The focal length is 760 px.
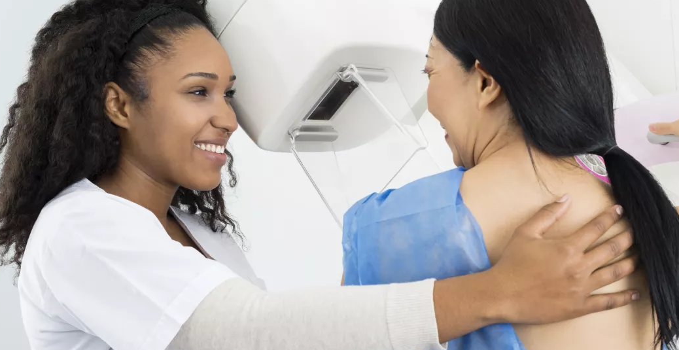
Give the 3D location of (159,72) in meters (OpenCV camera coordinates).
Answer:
(-0.30, -0.17, 1.29)

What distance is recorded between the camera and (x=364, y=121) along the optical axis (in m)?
1.47

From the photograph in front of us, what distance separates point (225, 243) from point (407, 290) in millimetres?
681

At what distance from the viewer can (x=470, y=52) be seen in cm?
97

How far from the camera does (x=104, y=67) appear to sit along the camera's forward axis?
1297mm

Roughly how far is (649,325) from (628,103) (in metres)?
0.82

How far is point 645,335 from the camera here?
97cm

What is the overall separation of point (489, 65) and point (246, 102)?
1.91 feet

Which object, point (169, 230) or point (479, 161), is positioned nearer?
point (479, 161)

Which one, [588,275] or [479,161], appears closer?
[588,275]

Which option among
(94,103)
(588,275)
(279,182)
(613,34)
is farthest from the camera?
(279,182)

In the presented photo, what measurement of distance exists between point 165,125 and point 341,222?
38 centimetres

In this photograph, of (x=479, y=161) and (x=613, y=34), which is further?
(x=613, y=34)

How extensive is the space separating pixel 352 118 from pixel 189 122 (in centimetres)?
34

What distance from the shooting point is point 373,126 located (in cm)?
147

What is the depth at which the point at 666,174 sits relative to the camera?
1455 mm

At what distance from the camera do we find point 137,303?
3.24 ft

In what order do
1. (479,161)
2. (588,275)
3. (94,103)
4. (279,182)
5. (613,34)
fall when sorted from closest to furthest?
(588,275)
(479,161)
(94,103)
(613,34)
(279,182)

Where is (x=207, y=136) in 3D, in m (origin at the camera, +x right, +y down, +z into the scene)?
(-0.22, -0.07, 1.32)

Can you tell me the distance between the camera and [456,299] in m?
0.86

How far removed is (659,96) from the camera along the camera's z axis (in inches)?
58.1

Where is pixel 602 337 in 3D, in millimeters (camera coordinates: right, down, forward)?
(327, 201, 926)

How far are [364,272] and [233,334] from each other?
180mm
